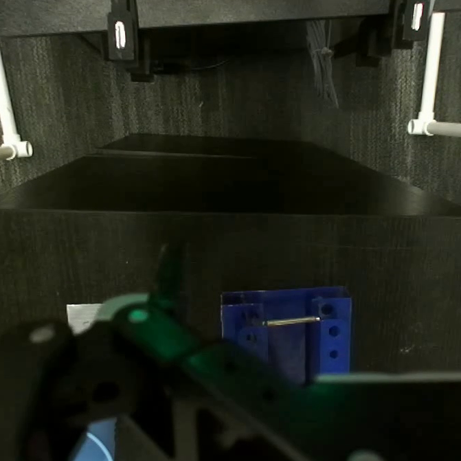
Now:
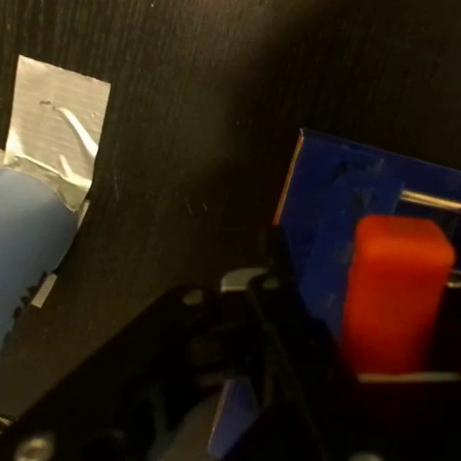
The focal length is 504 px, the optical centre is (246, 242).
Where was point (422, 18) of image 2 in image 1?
[264, 226]
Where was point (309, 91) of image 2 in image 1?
[220, 276]
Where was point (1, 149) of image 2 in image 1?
hidden
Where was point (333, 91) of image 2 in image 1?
[232, 272]
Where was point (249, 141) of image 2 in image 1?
[198, 309]
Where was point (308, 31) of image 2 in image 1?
[210, 249]
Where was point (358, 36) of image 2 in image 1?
[236, 244]
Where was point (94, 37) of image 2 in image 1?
[103, 284]
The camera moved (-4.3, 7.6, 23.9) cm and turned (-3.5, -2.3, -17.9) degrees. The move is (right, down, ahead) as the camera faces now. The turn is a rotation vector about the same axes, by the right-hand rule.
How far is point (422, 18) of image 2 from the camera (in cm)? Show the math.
Same point in image 1: (264, 226)
Lens distortion: small
Corrected for the turn = (264, 226) rotated by (3.5, 2.3, 17.9) degrees = (293, 205)
Parallax in y = 205 - 18 = 187 px
Pixels from centre = 205 - 242 = -37 px
Depth = (focal length * move down - pixels from centre * move ahead) / parallax = (504 * 7.6 - (-37) * 23.9) / 187 = (3830.4 - (-884.3)) / 187 = 4714.7 / 187 = 25.2 cm
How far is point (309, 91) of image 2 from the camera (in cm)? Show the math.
Same point in image 1: (220, 276)
Lens distortion: small
Corrected for the turn = (220, 276) rotated by (3.5, 2.3, 17.9) degrees = (236, 239)
Parallax in y = 239 - 91 = 148 px
Pixels from centre = 239 - 242 = -3 px
Depth = (focal length * move down - pixels from centre * move ahead) / parallax = (504 * 7.6 - (-3) * 23.9) / 148 = (3830.4 - (-71.7)) / 148 = 3902.1 / 148 = 26.4 cm
